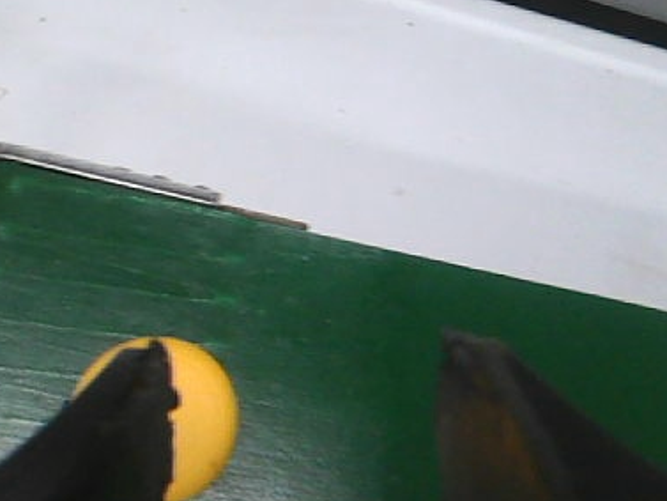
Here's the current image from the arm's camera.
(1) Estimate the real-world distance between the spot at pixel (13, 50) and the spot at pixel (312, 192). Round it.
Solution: about 5 inches
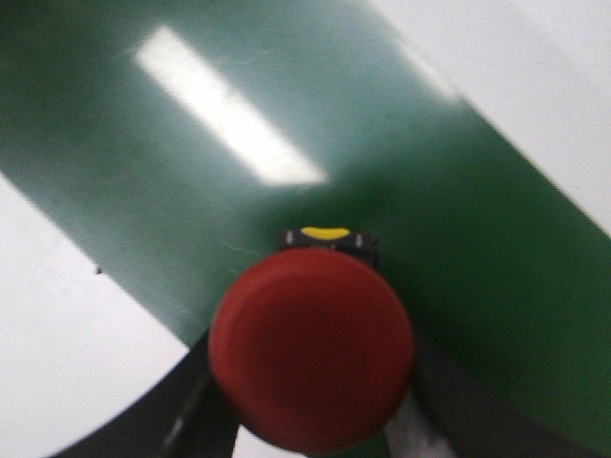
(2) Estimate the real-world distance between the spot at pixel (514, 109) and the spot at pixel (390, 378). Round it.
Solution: about 9 inches
